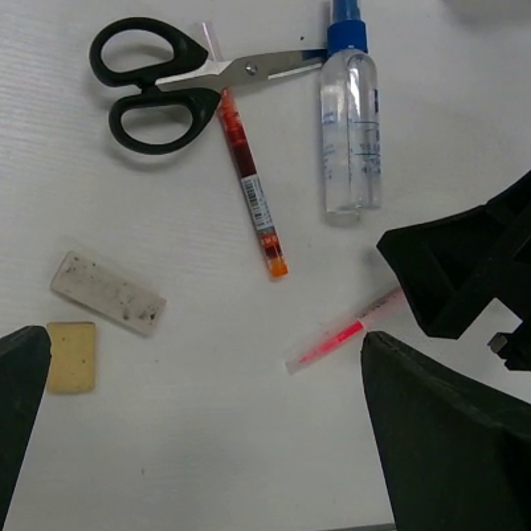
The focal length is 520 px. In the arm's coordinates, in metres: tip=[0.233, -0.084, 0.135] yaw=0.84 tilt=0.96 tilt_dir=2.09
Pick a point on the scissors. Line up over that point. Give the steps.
Scissors: at (190, 80)
Going straight down, the gripper lands at: (112, 316)
Offset right in the image ~ 0.036 m
Offset up in the image ~ 0.118 m
Image right, in the arm's axes = (cos(yaw), sin(yaw)) = (cos(0.84), sin(0.84)) = (0.667, 0.745)
Image up, in the arm's axes = (-sin(yaw), cos(yaw)) = (-0.745, 0.667)
Move = offset right * image right + offset up * image up = 0.036 * (0.667, 0.745) + 0.118 * (-0.745, 0.667) = (-0.064, 0.106) m
Target = tip + move = (0.233, -0.084) + (-0.064, 0.106) = (0.169, 0.022) m
Distance to move = sqrt((-0.064)**2 + 0.106**2) = 0.124 m
Lined up to begin with (within 0.02 m)? 0.124 >= 0.02, so no
